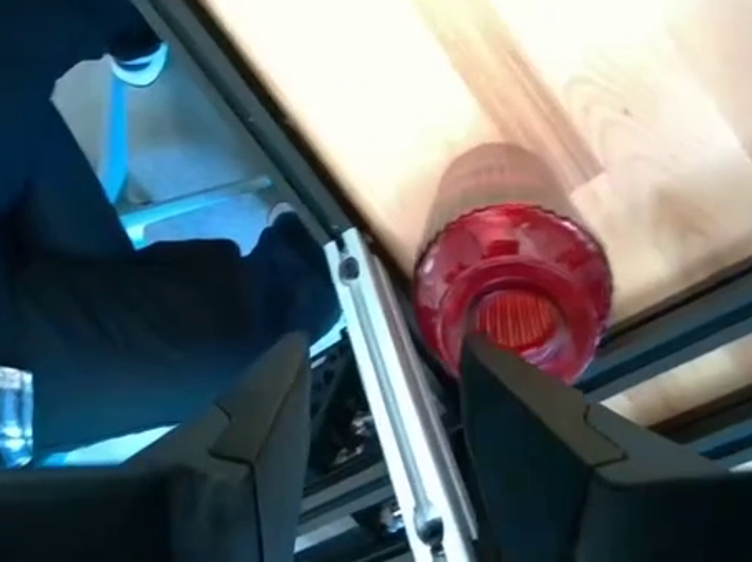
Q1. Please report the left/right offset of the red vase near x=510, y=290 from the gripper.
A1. About 1.2in right.

